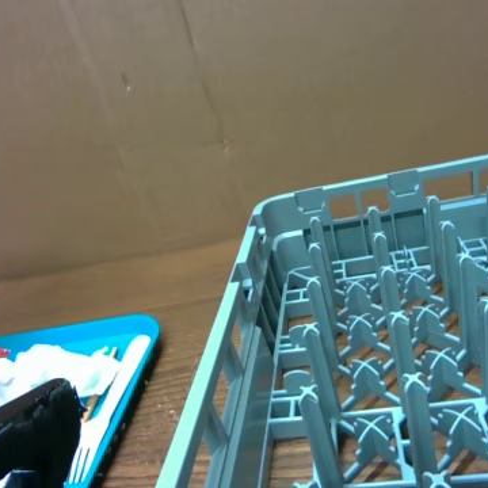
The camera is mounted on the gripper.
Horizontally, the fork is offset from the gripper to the left.
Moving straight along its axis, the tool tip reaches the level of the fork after 18.4 cm.
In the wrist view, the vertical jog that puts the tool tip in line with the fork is 20.9 cm down.
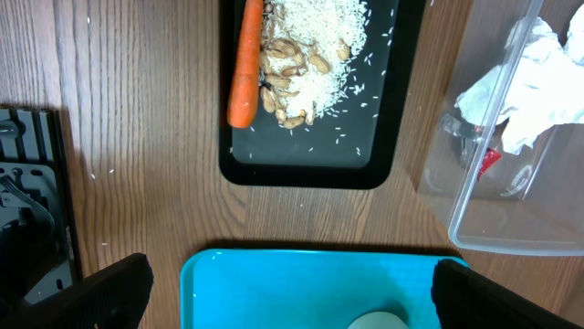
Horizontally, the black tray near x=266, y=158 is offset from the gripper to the left.
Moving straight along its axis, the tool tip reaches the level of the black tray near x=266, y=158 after 24.8 cm.
